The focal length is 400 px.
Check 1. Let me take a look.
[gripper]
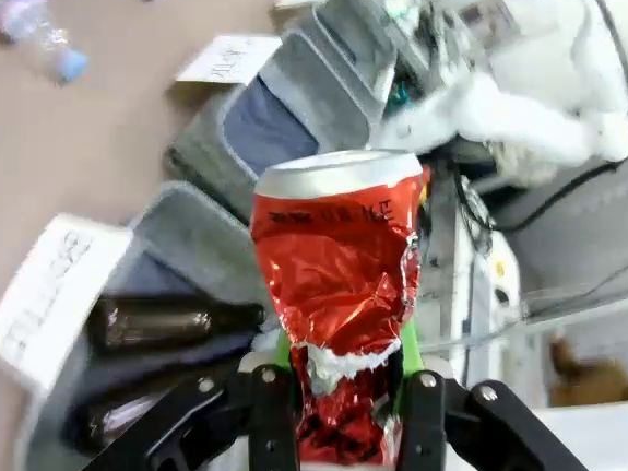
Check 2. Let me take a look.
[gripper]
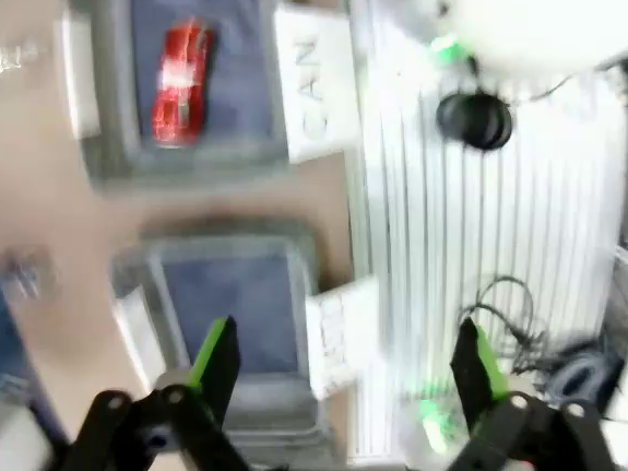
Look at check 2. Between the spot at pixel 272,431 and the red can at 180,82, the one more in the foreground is the red can at 180,82.
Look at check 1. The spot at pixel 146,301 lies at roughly 14.9 inches from the camera.
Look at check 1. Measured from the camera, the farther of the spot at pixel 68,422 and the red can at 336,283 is the spot at pixel 68,422.
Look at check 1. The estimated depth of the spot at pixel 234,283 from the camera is 18.5 inches.
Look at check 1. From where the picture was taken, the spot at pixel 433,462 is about 3.1 inches away.
